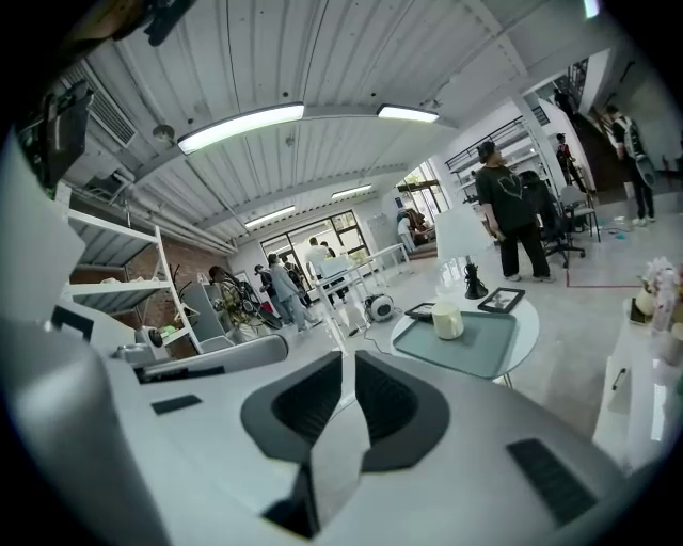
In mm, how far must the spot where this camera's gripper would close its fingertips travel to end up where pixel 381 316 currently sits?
1995

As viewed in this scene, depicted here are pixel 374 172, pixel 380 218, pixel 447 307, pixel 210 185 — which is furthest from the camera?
pixel 380 218

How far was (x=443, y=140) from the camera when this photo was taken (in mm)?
2777

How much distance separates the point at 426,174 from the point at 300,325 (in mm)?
5572

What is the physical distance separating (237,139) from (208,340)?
2.265m

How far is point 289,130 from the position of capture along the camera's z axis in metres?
1.690

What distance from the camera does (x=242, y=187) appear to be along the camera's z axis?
94.53 inches

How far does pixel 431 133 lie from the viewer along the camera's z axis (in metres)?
2.693

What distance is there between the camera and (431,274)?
116.06 inches

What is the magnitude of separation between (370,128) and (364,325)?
3.237 metres

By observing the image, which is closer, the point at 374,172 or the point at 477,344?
the point at 477,344

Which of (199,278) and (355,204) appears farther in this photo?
(355,204)

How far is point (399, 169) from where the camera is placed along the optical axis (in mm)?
3956

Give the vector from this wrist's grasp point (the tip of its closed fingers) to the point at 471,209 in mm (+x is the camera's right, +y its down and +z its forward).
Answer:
(447, -270, 347)

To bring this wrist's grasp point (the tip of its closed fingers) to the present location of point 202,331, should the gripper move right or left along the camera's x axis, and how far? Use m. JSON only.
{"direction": "left", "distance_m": 1.907}

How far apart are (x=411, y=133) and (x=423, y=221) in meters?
2.658

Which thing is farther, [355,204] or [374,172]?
[355,204]

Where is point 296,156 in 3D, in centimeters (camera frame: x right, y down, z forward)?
(-80.4, -193.4, 229.0)

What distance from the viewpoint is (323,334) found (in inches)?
96.83

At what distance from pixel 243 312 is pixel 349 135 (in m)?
3.289

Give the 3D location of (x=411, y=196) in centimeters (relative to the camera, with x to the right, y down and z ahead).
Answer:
(210.3, -236.2, 457.3)

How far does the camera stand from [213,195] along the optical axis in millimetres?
2175

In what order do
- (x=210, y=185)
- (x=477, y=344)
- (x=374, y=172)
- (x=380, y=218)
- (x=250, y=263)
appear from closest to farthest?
(x=477, y=344), (x=210, y=185), (x=374, y=172), (x=250, y=263), (x=380, y=218)

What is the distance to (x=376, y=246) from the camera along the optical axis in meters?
4.877

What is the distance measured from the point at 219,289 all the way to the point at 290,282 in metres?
1.176

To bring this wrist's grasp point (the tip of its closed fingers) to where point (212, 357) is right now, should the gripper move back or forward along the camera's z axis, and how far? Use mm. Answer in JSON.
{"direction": "back", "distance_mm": 25}

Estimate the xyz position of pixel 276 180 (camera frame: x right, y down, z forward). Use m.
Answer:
(-1.302, -1.763, 2.735)
